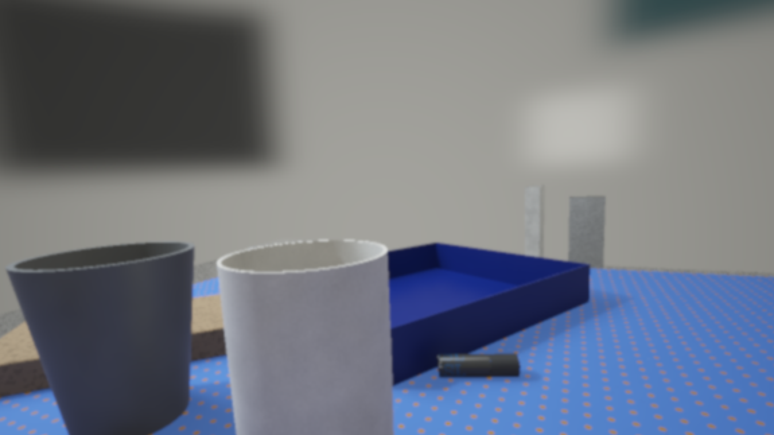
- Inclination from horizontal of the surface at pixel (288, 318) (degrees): 90
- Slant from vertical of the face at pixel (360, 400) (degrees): 1
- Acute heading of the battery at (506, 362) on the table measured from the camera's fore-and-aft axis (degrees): 86
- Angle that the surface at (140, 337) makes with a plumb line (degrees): 8
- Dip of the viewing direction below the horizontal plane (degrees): 6
